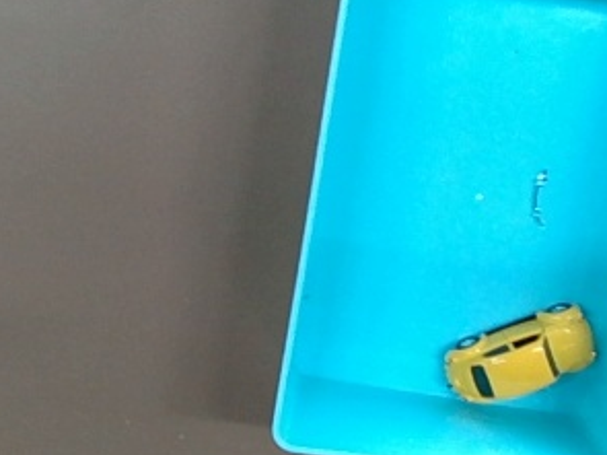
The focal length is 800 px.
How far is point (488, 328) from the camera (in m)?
0.586
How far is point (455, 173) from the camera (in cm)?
56.5
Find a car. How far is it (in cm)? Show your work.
Location: (519, 357)
Edges: (449, 386), (591, 332)
Span in pixels = √((591 − 449)² + (386 − 332)²) = 152 px
Physical span ≈ 10.7 cm
Distance = focal length × physical span ÷ span in pixels = 800 × 10.7 ÷ 152 = 56.3 cm
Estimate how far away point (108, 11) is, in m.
0.547
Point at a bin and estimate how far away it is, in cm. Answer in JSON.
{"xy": [480, 114], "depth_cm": 55.6}
